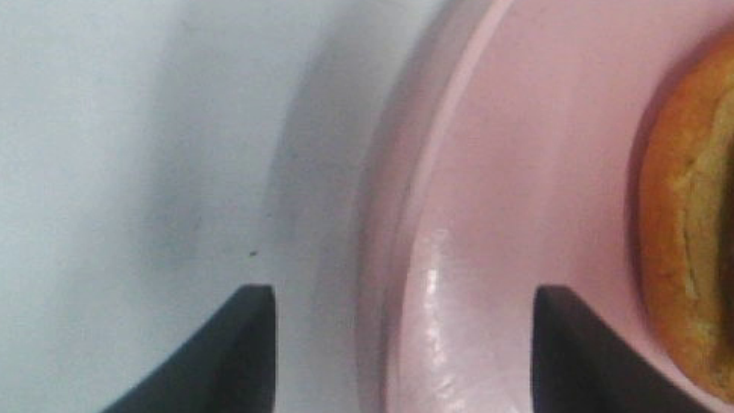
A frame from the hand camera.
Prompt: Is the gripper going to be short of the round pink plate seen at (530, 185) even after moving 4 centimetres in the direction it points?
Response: Yes

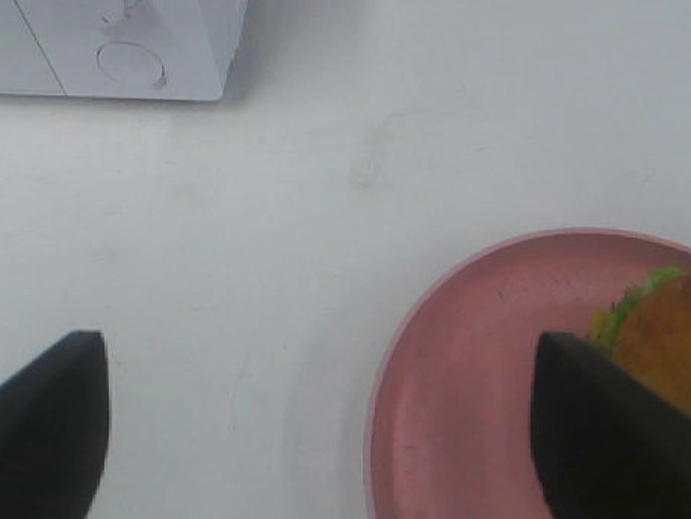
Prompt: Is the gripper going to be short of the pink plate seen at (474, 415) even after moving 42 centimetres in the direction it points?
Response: No

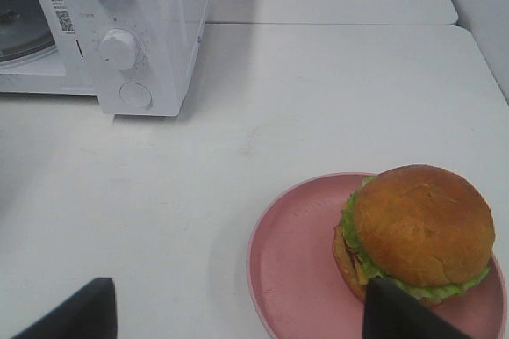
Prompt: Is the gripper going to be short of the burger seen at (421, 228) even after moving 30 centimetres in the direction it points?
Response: No

